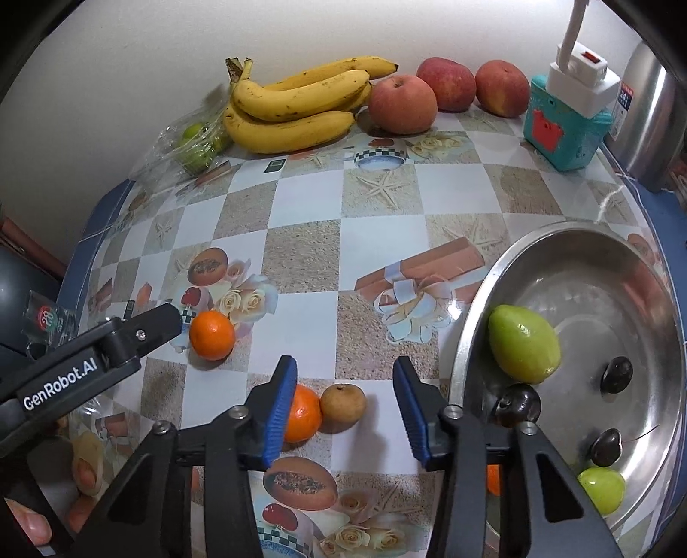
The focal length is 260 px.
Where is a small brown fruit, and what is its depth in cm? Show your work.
Position in the image: (343, 407)
Endpoints: (320, 403), (366, 405)
Apparent size = √((366 - 320)² + (405 - 403)²) = 46 px
True size ≈ 2.6 cm
Distance = focal length · true size / apparent size = 260 · 2.6 / 46 = 14.7 cm
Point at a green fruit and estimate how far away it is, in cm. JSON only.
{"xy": [524, 350], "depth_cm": 11.7}
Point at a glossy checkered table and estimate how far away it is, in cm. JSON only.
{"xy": [377, 241], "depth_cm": 19.6}
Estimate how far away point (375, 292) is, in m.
0.182
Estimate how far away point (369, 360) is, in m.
0.167
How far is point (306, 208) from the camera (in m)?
0.223
